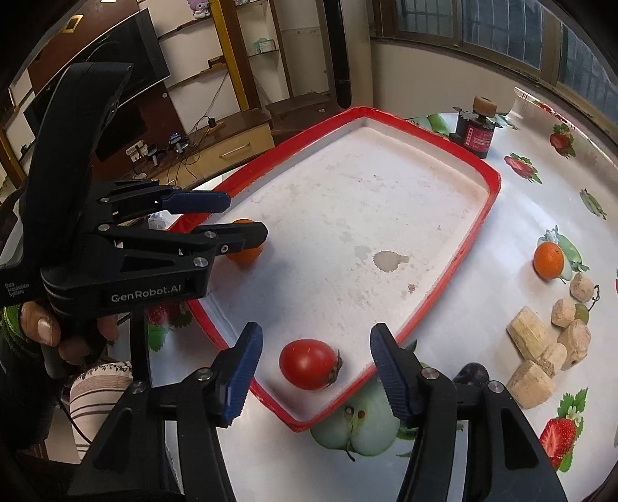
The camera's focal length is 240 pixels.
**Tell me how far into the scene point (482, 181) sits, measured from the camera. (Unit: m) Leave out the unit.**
0.213

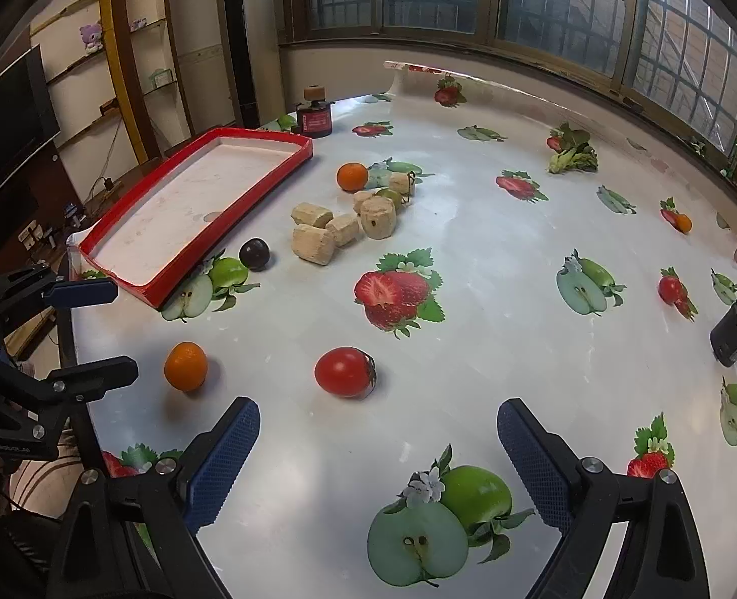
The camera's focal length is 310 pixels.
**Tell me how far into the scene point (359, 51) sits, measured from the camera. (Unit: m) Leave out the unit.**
1.345

